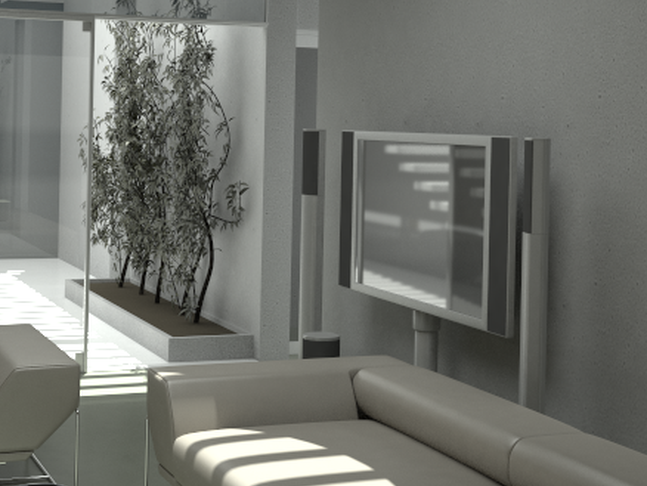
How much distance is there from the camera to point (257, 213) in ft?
27.2

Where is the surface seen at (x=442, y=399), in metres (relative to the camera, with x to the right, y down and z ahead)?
(0.40, 0.52, 4.49)

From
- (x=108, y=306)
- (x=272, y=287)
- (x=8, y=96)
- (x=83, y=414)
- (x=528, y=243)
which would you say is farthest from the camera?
(x=108, y=306)

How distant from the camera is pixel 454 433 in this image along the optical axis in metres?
4.30

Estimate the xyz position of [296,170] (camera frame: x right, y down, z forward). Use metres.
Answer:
(-0.18, -0.47, 8.47)

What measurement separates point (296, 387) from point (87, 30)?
11.4 feet

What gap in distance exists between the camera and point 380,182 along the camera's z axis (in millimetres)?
6121

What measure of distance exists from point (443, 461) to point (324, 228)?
10.2 ft

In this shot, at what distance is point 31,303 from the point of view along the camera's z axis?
25.1 feet

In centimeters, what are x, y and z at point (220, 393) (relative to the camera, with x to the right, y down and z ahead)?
(-37, 54, 481)

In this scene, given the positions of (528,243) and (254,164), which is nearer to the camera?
(528,243)

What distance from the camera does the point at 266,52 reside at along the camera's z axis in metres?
8.11

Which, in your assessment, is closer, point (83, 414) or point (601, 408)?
point (601, 408)

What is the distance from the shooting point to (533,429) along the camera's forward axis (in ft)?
13.5

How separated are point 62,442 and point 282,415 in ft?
5.57

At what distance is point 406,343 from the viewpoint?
6.40m

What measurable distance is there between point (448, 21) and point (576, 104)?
3.65 ft

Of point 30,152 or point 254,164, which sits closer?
point 30,152

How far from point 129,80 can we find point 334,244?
359 centimetres

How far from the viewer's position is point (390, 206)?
6025mm

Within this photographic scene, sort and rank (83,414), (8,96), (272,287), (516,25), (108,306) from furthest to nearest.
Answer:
(108,306) > (272,287) > (8,96) > (83,414) > (516,25)

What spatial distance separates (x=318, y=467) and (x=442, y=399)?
21.6 inches

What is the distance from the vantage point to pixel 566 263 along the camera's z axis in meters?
5.13
